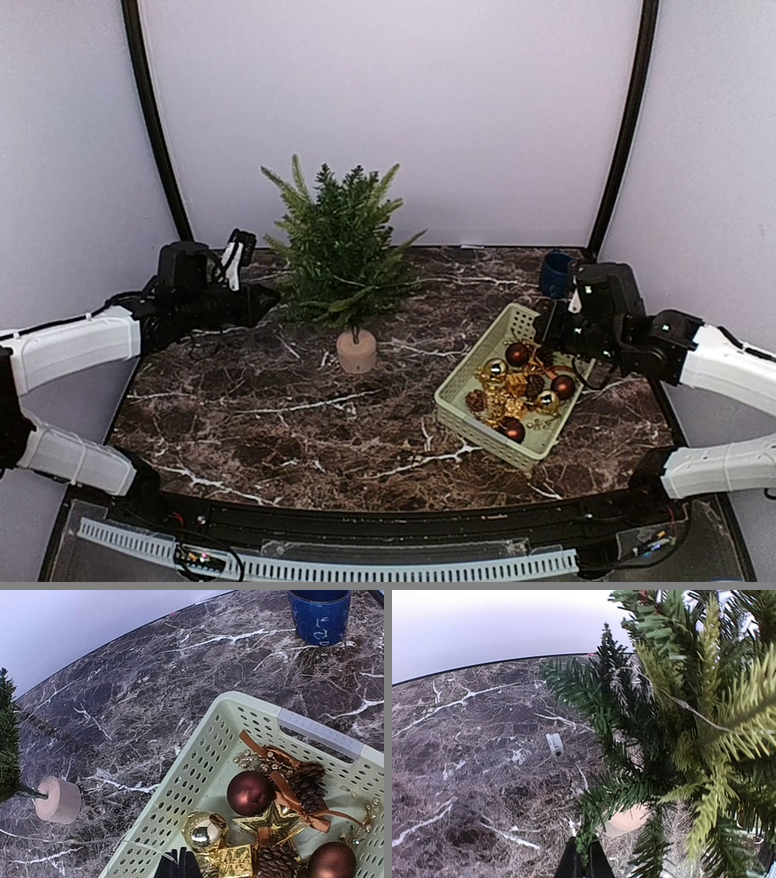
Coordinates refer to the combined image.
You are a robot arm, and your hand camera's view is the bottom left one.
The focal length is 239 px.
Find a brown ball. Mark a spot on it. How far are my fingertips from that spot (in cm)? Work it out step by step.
Where the fingertips would meet: at (178, 861), depth: about 9.4 cm
Brown ball: at (249, 793), depth: about 21.8 cm
Forward = object depth - fingertip depth = 21.8 - 9.4 = 12.4 cm
Right of the fingertips: about 6.9 cm
Down from the fingertips: about -0.1 cm
Total distance = sqrt(forward^2 + right^2 + down^2) = sqrt(12.4^2 + 6.9^2 + (-0.1)^2) = 14.2 cm
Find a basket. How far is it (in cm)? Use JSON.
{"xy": [322, 735], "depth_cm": 17.0}
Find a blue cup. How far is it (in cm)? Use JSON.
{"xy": [318, 603], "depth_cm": 21.8}
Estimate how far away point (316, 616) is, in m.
0.24
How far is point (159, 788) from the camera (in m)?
0.22
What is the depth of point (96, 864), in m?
0.31
